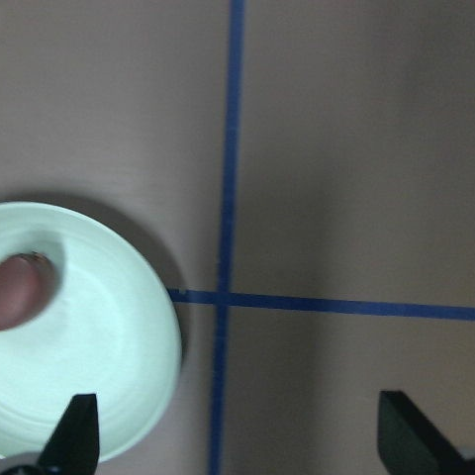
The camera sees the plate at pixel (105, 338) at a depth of 34.7 cm.
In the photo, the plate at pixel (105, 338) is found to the left of the gripper.
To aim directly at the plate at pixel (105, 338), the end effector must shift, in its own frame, down.
